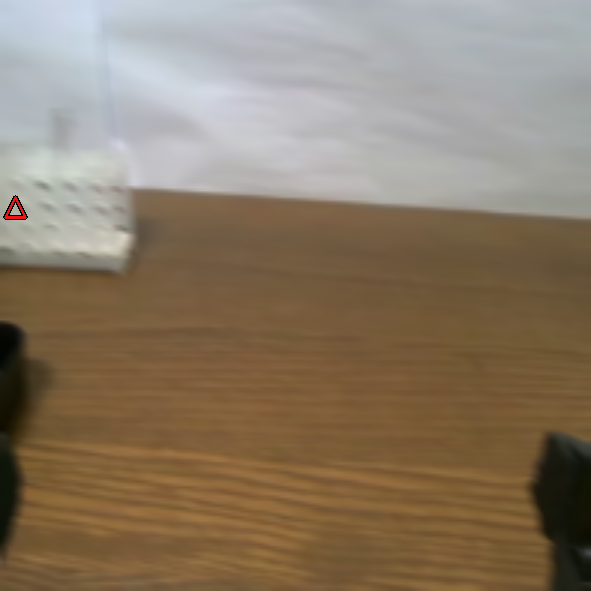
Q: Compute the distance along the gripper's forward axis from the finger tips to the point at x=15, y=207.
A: 35.1 centimeters
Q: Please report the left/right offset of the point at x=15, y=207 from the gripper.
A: 22.2 centimeters left
